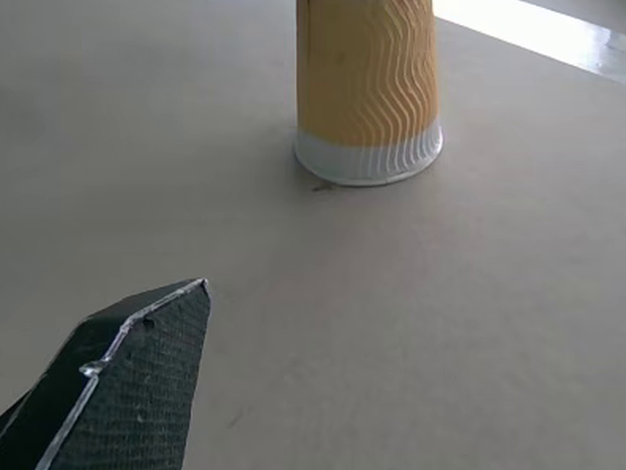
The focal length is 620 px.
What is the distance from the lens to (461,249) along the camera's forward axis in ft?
0.760

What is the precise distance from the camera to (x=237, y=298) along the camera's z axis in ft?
0.740

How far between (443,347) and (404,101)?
0.339ft

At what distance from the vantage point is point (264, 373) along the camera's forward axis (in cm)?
20.1

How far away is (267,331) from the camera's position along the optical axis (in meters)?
0.213

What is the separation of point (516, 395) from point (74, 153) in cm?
22.7

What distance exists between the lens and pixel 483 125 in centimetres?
29.2

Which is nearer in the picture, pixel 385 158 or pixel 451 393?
pixel 451 393

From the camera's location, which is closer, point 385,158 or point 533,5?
point 385,158

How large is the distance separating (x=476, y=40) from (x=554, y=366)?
230mm

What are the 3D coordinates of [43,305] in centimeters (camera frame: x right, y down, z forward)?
(-9.6, 2.5, 23.3)

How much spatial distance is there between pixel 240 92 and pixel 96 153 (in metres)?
0.079

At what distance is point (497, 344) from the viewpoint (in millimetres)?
198

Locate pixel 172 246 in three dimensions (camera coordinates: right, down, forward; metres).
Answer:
(-0.054, 0.005, 0.249)

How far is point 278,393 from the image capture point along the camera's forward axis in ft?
0.639

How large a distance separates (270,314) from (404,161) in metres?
0.091

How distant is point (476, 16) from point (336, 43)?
185mm

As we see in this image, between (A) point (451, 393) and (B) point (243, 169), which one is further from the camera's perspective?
(B) point (243, 169)

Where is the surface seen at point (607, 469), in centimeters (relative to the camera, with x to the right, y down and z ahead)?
(8.1, 6.5, 16.3)

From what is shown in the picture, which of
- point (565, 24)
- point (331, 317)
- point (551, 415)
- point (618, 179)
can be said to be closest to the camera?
point (551, 415)

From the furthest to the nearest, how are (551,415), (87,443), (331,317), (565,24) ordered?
(565,24) → (331,317) → (551,415) → (87,443)

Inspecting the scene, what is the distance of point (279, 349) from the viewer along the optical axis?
207 mm

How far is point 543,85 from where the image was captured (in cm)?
31.4
